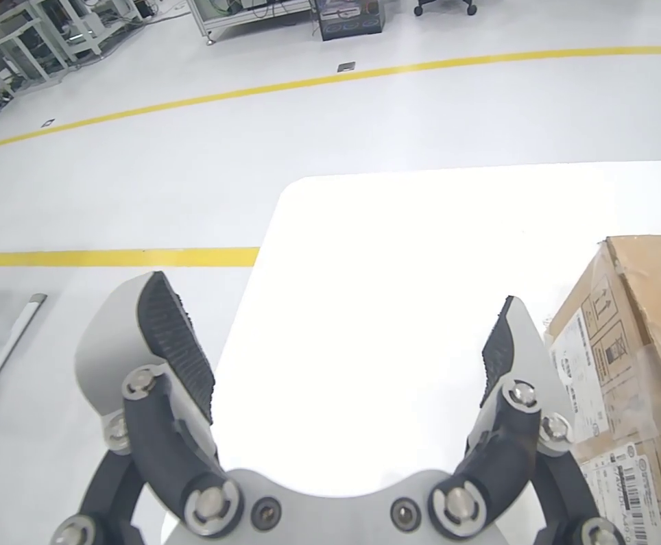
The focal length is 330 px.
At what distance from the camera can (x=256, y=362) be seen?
41.8 centimetres

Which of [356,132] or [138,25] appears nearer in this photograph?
[356,132]

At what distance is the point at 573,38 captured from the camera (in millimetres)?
1897

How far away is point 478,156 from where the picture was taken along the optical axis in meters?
1.456

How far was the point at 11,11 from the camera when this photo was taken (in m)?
3.110

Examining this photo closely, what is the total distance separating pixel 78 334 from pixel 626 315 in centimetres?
167.6

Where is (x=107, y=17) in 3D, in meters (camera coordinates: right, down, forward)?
(-2.709, -3.094, 3.863)

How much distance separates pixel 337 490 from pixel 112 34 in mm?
5353

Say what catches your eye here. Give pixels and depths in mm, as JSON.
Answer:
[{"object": "table", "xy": [391, 226], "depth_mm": 500}]

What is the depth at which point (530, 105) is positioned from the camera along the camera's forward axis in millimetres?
1597

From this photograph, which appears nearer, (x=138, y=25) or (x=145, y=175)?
(x=145, y=175)

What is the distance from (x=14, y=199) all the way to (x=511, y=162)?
3021mm

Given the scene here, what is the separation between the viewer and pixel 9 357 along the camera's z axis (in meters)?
1.317

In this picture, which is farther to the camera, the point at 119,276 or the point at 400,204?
the point at 119,276

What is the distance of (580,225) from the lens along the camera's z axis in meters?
0.425

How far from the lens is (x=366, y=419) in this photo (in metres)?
0.352

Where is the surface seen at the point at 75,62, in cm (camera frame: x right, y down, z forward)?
(-290.8, -238.9, 363.5)

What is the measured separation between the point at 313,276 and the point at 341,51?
247.7 cm
